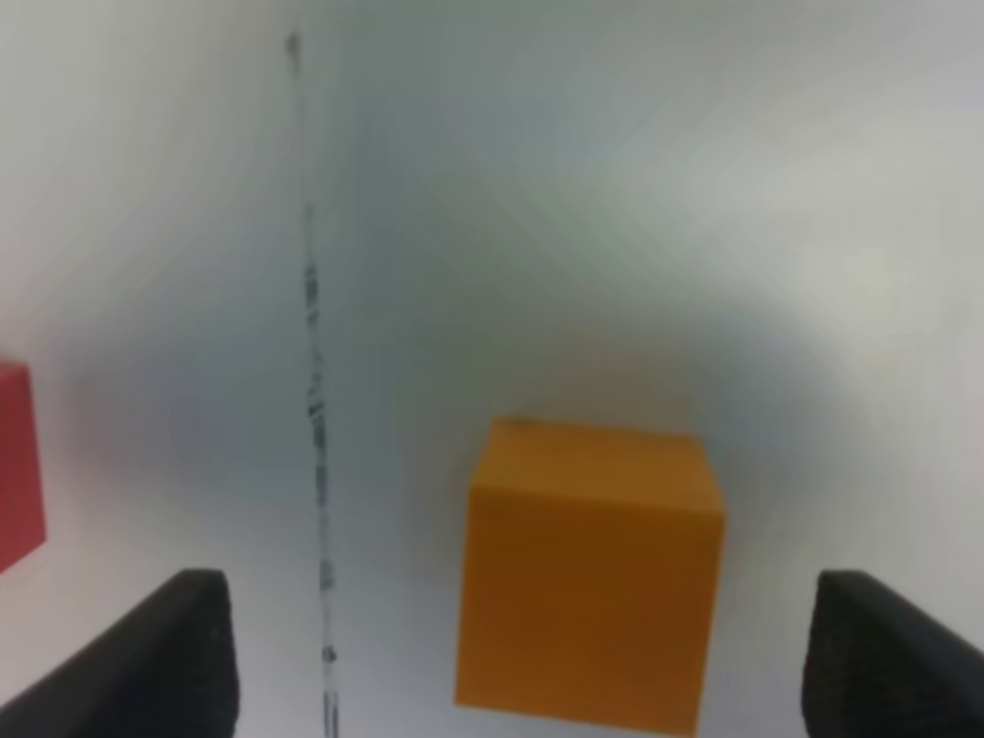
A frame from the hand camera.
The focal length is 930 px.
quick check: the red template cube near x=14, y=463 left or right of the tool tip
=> left
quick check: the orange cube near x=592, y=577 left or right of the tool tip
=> right
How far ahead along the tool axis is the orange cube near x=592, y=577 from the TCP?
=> 0.018 m
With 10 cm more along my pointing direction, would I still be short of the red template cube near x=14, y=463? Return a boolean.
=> false
